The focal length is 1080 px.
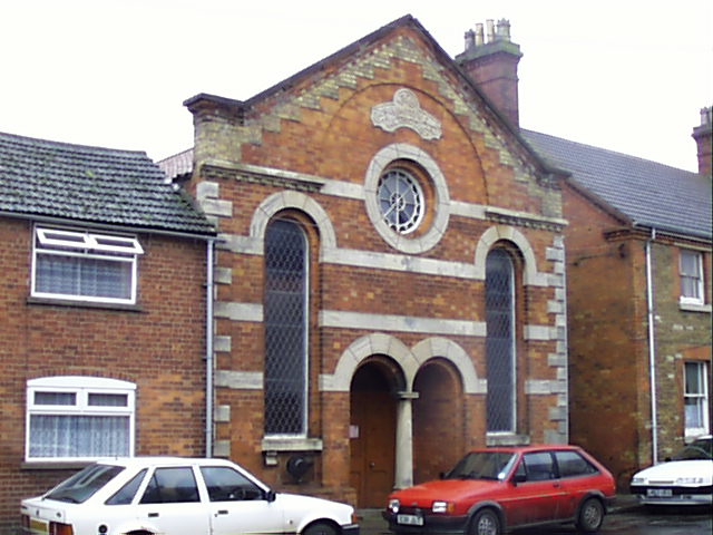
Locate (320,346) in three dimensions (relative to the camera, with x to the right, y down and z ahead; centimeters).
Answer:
(-62, 135, 1859)

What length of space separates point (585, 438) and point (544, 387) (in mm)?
4653

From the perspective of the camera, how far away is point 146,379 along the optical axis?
16438mm

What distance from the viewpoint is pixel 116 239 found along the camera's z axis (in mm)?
16391

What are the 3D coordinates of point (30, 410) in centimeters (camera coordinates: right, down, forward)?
(-462, 203, 1532)

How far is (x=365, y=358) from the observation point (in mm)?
19125

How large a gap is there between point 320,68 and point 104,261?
17.8ft

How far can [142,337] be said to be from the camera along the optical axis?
54.0 feet

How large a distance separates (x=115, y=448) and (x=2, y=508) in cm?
187

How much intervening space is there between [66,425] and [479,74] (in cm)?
1502

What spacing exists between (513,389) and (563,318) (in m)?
1.96

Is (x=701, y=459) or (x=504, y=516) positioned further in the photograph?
(x=701, y=459)

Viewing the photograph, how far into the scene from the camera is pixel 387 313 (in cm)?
1952

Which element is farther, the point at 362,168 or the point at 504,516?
the point at 362,168

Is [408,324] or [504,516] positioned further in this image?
[408,324]

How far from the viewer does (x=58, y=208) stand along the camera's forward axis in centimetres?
1588

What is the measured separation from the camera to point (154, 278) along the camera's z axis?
54.8 ft

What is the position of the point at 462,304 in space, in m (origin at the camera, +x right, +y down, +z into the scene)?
(2.04, 0.72, 20.75)

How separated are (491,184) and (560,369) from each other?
4.14 metres

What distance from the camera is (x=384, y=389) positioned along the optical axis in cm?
2075

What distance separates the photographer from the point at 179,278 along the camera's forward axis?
1694 cm
